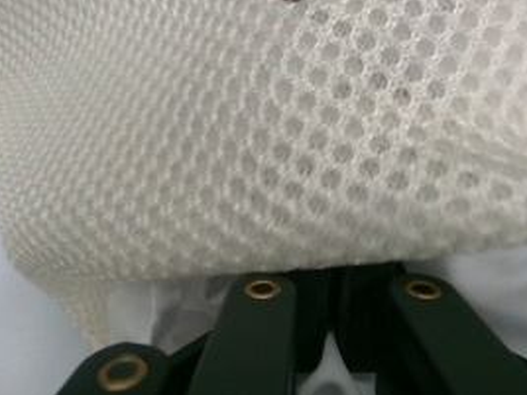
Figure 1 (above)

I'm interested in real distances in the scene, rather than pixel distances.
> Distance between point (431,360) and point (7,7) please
approx. 126mm
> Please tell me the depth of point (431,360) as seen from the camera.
approx. 53mm
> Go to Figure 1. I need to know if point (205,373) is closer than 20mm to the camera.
no
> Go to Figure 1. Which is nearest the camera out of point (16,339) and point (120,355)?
point (120,355)
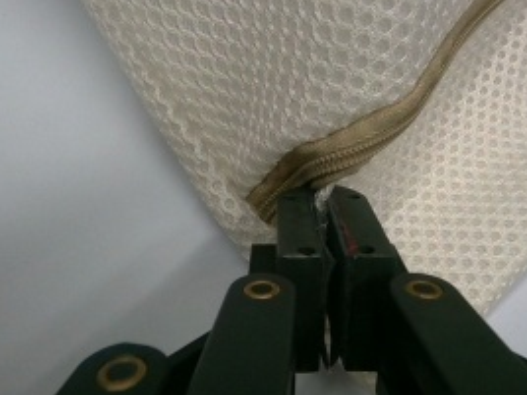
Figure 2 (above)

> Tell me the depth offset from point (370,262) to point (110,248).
approx. 41mm
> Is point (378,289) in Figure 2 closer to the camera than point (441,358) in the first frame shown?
no
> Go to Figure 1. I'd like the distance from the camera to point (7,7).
approx. 111mm
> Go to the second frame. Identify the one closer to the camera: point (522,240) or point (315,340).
point (315,340)
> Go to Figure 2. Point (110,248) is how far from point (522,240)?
approx. 109mm
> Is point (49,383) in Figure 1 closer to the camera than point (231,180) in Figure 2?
no
